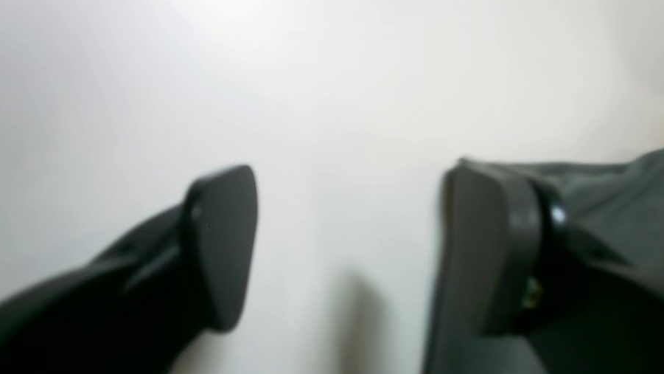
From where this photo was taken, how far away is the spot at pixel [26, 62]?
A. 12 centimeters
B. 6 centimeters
A. 12 centimeters

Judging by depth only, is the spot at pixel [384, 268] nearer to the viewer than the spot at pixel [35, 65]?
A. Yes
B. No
B. No

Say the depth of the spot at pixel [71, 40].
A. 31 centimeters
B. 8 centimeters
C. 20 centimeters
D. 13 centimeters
D. 13 centimeters

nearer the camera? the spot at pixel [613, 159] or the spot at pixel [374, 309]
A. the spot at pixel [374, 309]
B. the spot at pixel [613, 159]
A. the spot at pixel [374, 309]

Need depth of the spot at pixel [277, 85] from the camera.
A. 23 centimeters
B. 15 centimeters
B. 15 centimeters

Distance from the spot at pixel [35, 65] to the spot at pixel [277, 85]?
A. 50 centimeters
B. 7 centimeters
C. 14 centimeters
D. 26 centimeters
B. 7 centimeters

